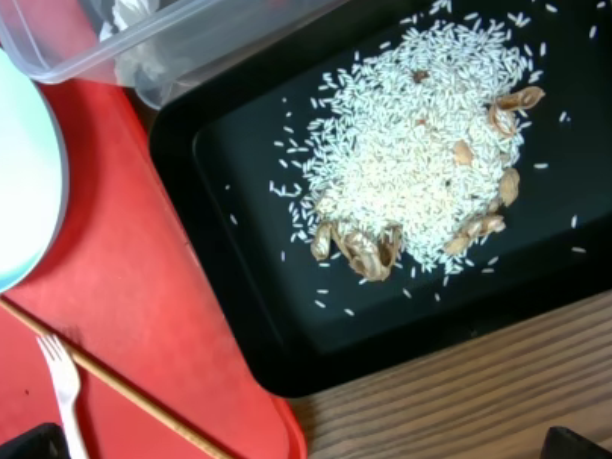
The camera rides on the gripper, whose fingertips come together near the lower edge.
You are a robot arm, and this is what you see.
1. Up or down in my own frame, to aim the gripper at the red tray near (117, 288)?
down
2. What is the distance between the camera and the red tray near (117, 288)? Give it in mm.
346
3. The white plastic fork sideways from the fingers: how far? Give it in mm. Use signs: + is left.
+179
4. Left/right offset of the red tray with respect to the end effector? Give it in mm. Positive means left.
+132
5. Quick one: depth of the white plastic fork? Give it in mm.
361
